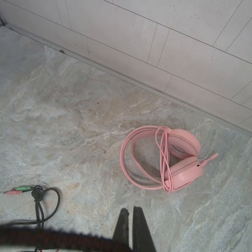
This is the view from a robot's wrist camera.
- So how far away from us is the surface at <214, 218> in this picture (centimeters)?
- 37.8 cm.
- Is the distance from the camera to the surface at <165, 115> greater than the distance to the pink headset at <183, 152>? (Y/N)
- Y.
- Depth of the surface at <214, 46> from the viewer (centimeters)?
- 38.4 cm.
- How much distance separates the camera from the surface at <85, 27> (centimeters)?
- 50.9 cm.
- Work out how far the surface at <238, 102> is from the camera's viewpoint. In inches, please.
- 18.6 in.
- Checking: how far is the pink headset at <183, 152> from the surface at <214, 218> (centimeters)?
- 19.7 cm.
